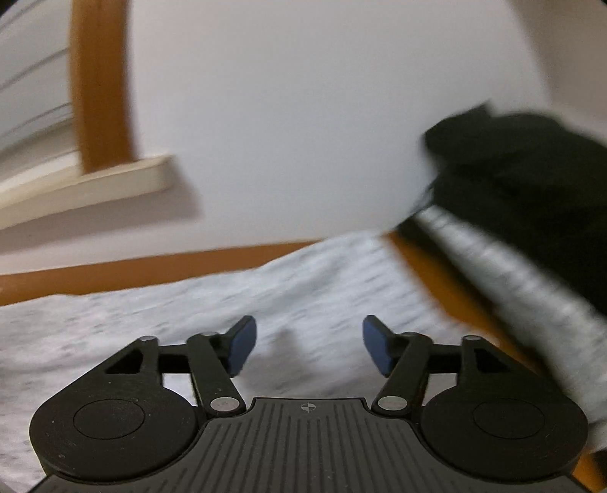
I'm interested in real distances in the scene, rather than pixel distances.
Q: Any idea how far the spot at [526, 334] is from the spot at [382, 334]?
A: 0.164 meters.
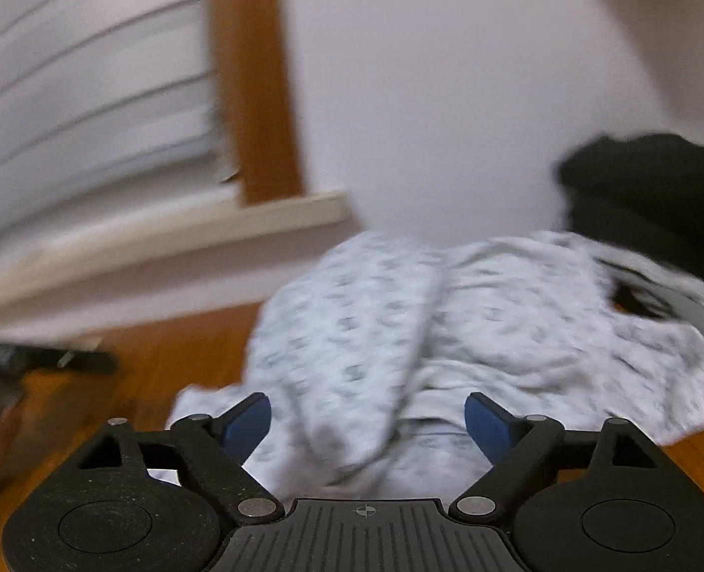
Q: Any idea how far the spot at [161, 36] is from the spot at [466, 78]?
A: 0.378 meters.
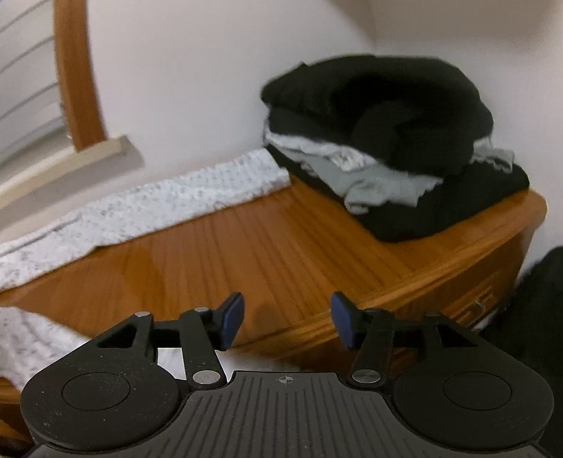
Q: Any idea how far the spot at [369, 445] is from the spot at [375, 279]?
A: 0.171 meters.
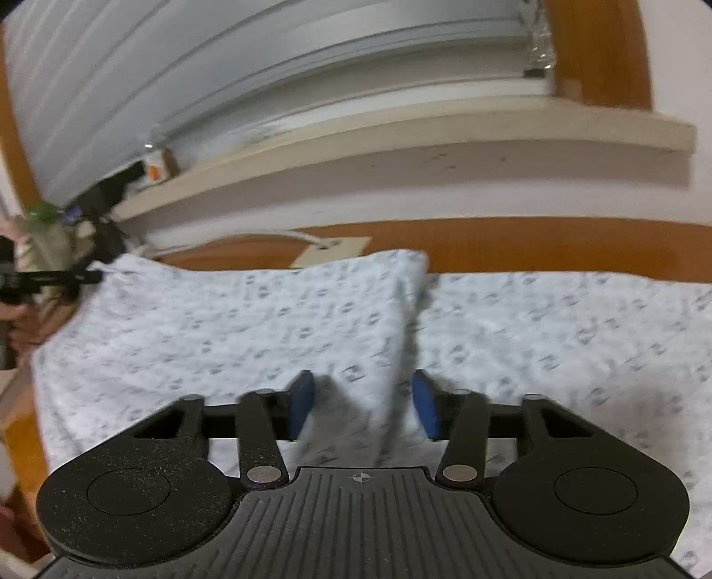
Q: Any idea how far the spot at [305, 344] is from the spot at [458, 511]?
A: 0.199 meters.
